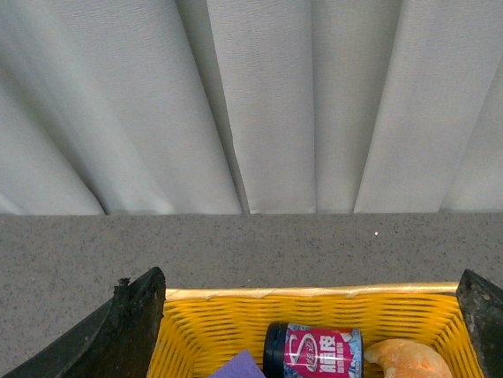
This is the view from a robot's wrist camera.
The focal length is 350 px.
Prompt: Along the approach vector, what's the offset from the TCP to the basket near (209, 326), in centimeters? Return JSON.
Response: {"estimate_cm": 14.8}

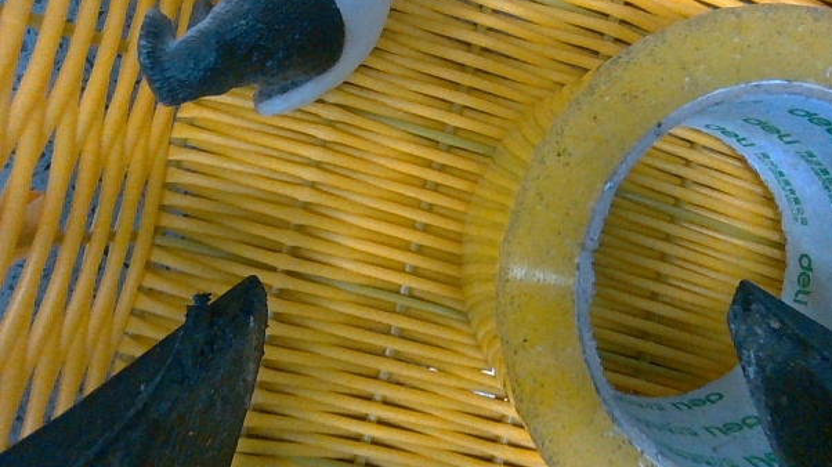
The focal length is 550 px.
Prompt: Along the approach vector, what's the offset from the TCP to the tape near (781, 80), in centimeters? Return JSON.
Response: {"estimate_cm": 2.2}

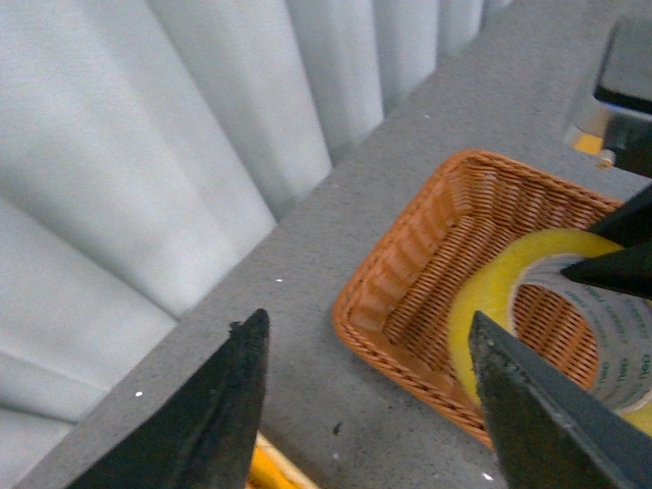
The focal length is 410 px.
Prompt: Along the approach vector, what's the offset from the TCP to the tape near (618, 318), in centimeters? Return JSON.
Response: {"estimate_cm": 7.3}

